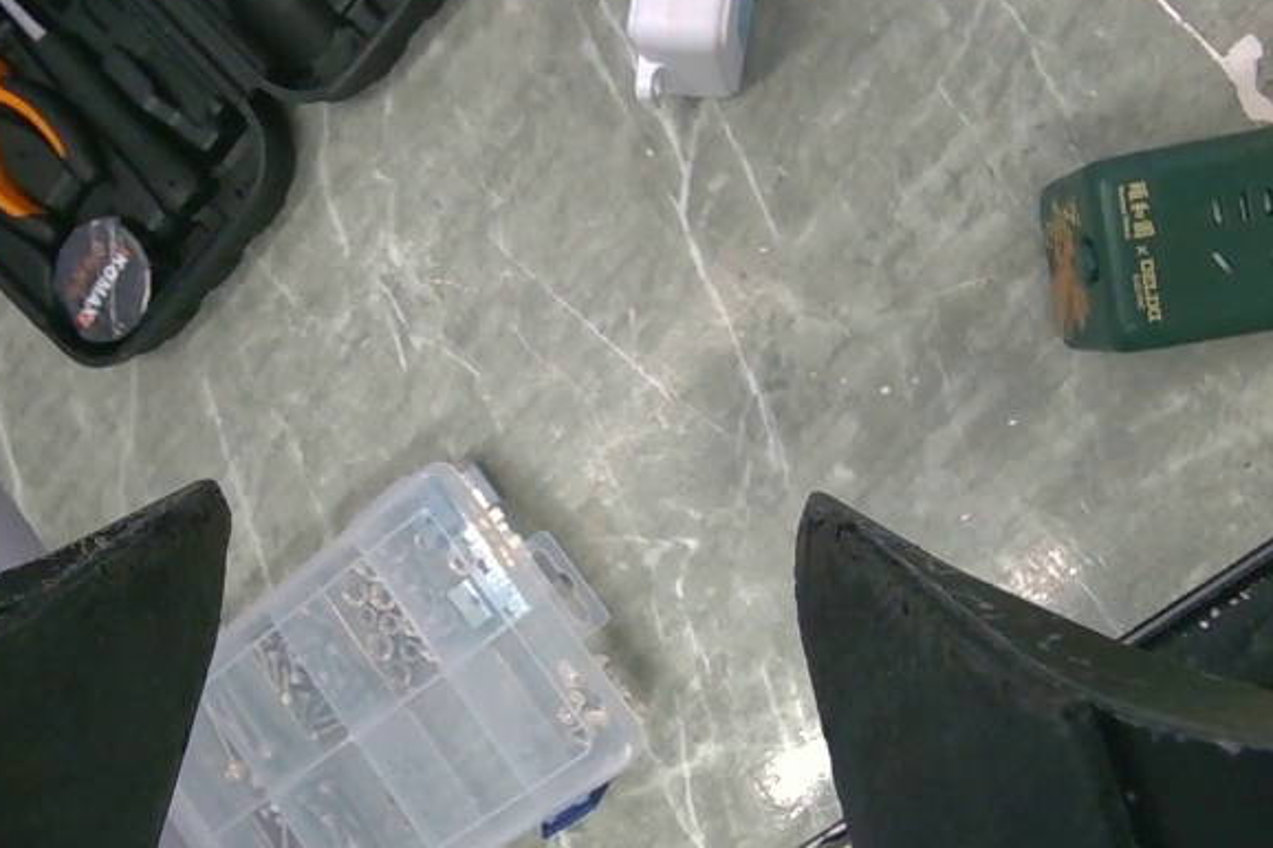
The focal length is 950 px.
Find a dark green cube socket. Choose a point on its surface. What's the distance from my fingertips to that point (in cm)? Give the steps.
Where the fingertips would meet: pixel (511, 507), depth ≈ 14.9 cm
Dark green cube socket: pixel (1186, 225), depth ≈ 26.3 cm
Forward = object depth − fingertip depth = 26.3 − 14.9 = 11.4 cm
Right of the fingertips ≈ 18.3 cm
Down from the fingertips ≈ -6.5 cm
Total distance = √(forward² + right² + down²) = √(11.4² + 18.3² + (-6.5)²) = 22.5 cm
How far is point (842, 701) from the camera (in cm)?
12.4
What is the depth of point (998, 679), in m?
0.08
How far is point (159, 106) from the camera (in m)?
0.41
